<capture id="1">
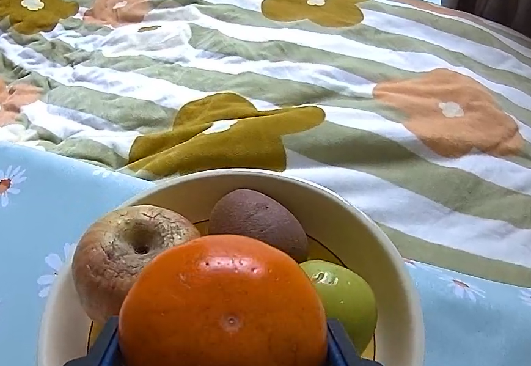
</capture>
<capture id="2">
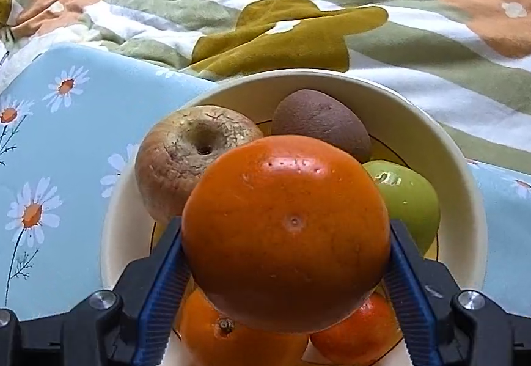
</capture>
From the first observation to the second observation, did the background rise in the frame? Yes.
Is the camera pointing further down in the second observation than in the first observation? Yes.
